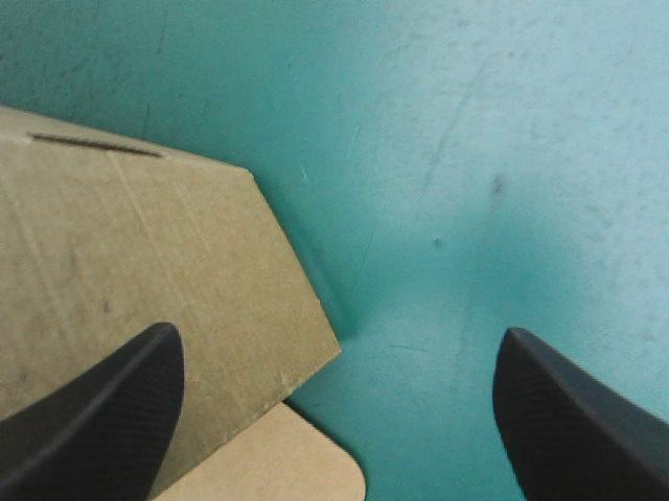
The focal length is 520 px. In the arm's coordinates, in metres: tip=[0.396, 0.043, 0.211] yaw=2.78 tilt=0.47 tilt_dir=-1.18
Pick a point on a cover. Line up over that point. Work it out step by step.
Cover: pixel (232, 282)
Spot straight below the gripper: (425, 289)
Gap right in the picture ≈ -0.062 m
Gap up in the picture ≈ 0.008 m
Picture right, in the arm's axes = (cos(yaw), sin(yaw)) = (cos(2.78), sin(2.78)) = (-0.935, 0.354)
Picture up, in the arm's axes = (-sin(yaw), cos(yaw)) = (-0.354, -0.935)
Move = gap right × picture right + gap up × picture up = -0.062 × (-0.935, 0.354) + 0.008 × (-0.354, -0.935) = (0.055, -0.029) m
Goal = tip + move = (0.396, 0.043) + (0.055, -0.029) = (0.451, 0.014) m
Distance to move = √(0.055² + (-0.029)²) = 0.062 m
Already lined up (within 0.02 m)? 0.062 ≥ 0.02, so no
